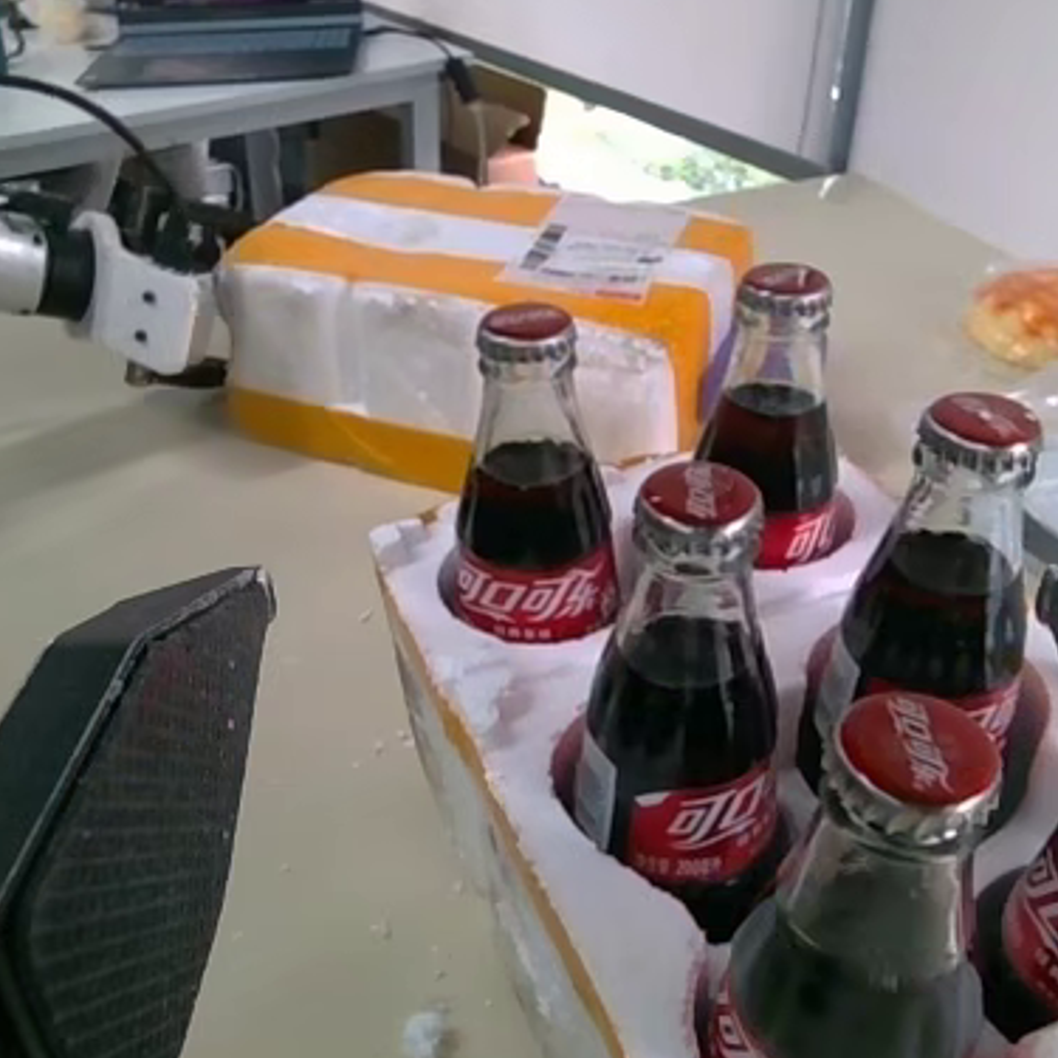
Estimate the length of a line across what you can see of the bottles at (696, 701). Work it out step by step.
Real span ≈ 4.5 cm
Edge pixels: (588, 701), (777, 701)
Apparent span = 777 − 588 = 189 px
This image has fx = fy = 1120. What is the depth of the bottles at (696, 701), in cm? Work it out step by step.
Distance from the camera = focal length × real span ÷ apparent span = 1120 × 4.5 ÷ 189 = 26.7 cm
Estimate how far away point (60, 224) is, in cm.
54.3
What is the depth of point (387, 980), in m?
0.34
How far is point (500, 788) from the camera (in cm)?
28.7
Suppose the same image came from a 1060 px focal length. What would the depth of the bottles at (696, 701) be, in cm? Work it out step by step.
Distance from the camera = focal length × real span ÷ apparent span = 1060 × 4.5 ÷ 189 = 25.2 cm
